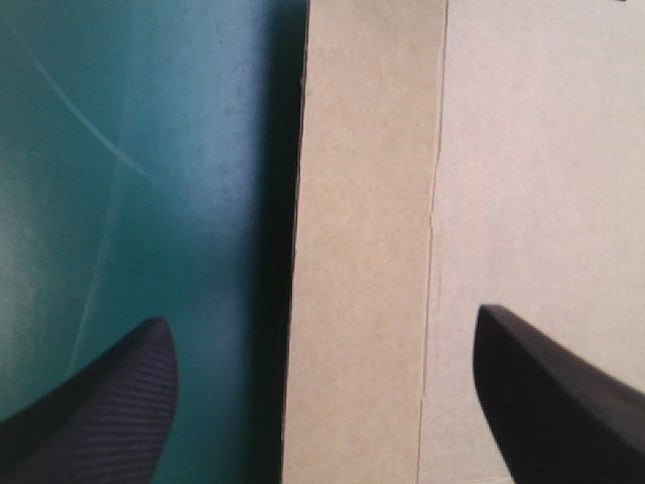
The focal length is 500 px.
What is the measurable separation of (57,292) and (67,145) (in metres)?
0.064

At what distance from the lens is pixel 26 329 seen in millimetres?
212

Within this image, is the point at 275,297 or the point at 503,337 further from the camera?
the point at 275,297

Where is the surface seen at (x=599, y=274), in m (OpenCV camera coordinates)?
(0.169, 0.035, 0.304)

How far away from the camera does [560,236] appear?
29.5cm

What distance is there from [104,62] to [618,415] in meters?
0.224

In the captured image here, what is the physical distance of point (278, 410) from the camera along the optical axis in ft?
0.803

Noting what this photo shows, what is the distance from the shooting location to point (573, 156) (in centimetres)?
29.7

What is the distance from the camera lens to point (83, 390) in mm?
84

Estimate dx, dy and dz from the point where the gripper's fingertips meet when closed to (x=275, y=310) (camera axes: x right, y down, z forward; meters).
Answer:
(-0.023, 0.014, 0.124)

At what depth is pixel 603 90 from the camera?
11.91 inches

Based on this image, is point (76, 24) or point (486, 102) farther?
point (486, 102)

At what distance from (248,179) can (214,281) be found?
0.168 feet

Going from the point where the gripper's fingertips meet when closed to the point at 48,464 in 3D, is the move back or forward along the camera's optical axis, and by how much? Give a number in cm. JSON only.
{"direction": "back", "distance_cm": 5.3}

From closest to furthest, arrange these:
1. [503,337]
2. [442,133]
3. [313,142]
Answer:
[503,337] → [313,142] → [442,133]

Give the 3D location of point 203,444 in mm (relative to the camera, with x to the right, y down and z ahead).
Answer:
(-54, 106, 234)

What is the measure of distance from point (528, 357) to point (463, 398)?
20.3 centimetres

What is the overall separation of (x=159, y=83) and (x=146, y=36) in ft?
0.069

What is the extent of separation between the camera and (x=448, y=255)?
27.3cm

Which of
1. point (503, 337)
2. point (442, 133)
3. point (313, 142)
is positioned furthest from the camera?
point (442, 133)

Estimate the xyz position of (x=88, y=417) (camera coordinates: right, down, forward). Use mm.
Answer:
(-36, 31, 78)

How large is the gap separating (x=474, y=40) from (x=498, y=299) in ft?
0.476

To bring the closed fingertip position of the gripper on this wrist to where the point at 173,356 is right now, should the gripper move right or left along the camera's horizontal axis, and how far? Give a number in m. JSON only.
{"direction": "left", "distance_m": 0.036}

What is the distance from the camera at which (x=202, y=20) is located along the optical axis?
0.233 m

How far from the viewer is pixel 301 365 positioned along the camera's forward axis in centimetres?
20.1

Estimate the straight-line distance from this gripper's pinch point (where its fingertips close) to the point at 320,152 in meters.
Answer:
0.104
